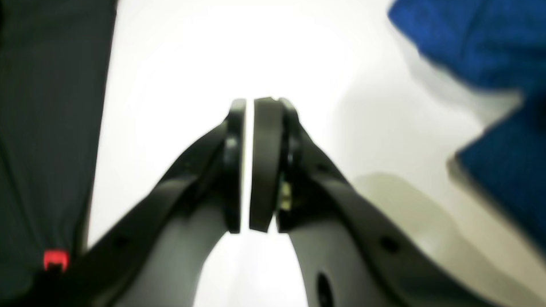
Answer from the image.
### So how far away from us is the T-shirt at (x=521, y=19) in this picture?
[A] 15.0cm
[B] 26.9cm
A

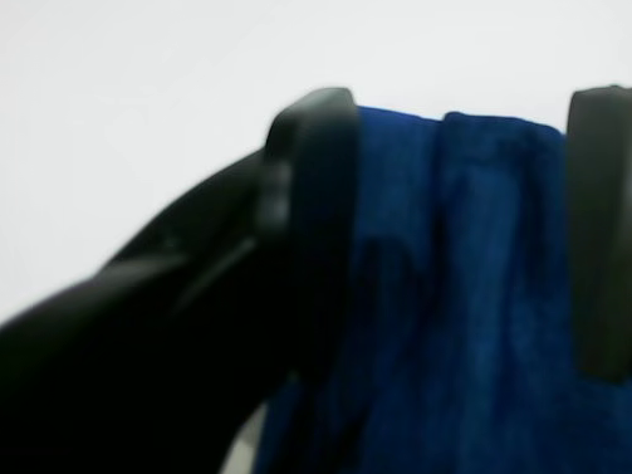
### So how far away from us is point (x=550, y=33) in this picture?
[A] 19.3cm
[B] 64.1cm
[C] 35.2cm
A

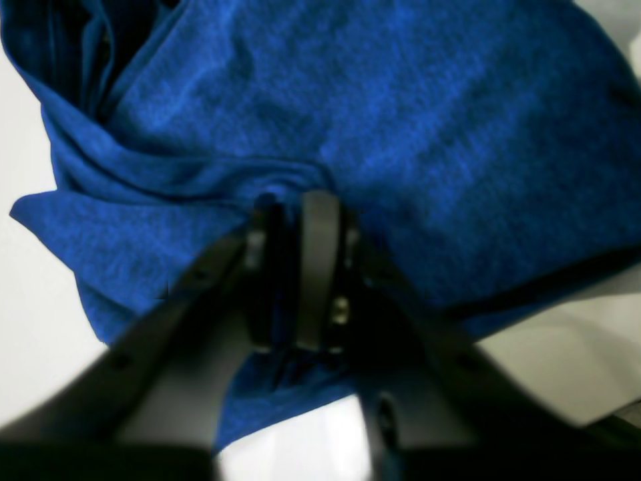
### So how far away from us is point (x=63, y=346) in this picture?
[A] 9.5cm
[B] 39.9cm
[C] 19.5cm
C

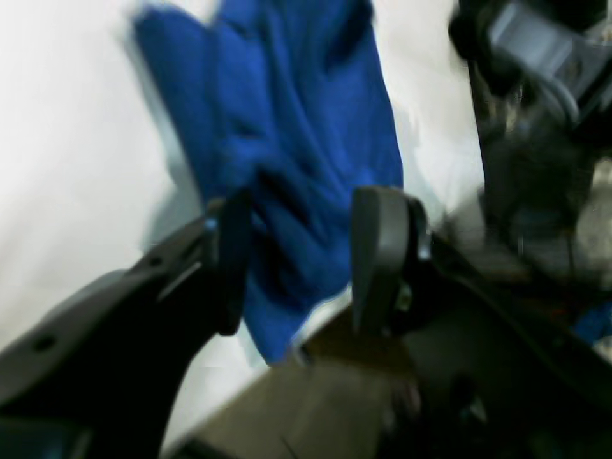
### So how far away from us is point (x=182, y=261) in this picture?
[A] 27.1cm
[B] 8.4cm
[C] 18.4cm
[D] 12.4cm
B

